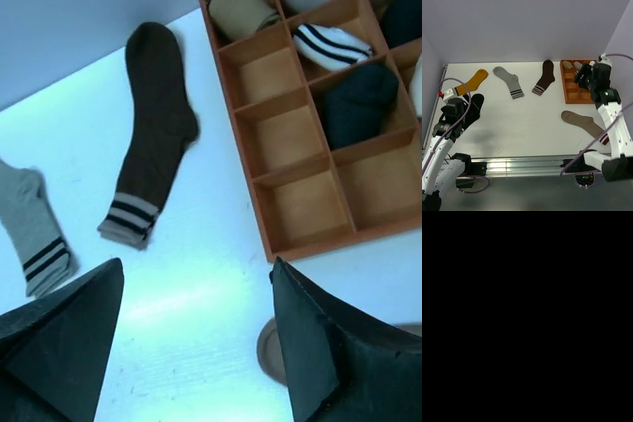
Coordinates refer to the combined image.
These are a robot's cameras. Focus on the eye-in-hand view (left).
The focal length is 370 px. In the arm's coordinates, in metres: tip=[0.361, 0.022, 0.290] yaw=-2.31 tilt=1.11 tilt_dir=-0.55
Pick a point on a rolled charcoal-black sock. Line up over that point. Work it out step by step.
Rolled charcoal-black sock: pixel (359, 99)
Spot straight below the gripper: (300, 286)
Error right in the image ≈ 0.074 m
Error up in the image ≈ 0.183 m
Image right, in the arm's axes = (cos(yaw), sin(yaw)) = (cos(-2.31), sin(-2.31)) = (-0.674, -0.739)
Image up, in the arm's axes = (-sin(yaw), cos(yaw)) = (0.739, -0.674)
Move = error right × image right + error up × image up = 0.074 × (-0.674, -0.739) + 0.183 × (0.739, -0.674) = (0.085, -0.178) m
New position = tip + move = (0.361, 0.022) + (0.085, -0.178) = (0.446, -0.156) m
Distance to move = √(0.085² + (-0.178)²) = 0.197 m
Lined up before moving (within 0.02 m)? 0.197 ≥ 0.02, so no
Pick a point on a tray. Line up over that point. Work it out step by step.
Tray: pixel (343, 227)
Spot straight below the gripper: (300, 286)
Error right in the image ≈ 0.050 m
Error up in the image ≈ 0.063 m
Image right, in the arm's axes = (cos(yaw), sin(yaw)) = (cos(-2.31), sin(-2.31)) = (-0.674, -0.739)
Image up, in the arm's axes = (-sin(yaw), cos(yaw)) = (0.739, -0.674)
Move = error right × image right + error up × image up = 0.050 × (-0.674, -0.739) + 0.063 × (0.739, -0.674) = (0.013, -0.079) m
New position = tip + move = (0.361, 0.022) + (0.013, -0.079) = (0.374, -0.057) m
Distance to move = √(0.013² + (-0.079)²) = 0.080 m
Lined up before moving (within 0.02 m)? 0.080 ≥ 0.02, so no
